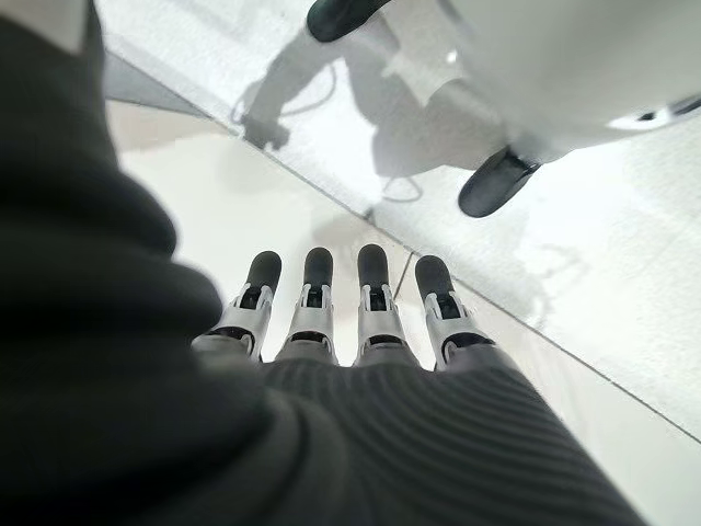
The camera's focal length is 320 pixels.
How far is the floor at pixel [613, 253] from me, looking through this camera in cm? It's 48.8 cm away.
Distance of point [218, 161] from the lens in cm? Depth: 43.1 cm.
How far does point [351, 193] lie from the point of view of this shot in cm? That's 58.6 cm.
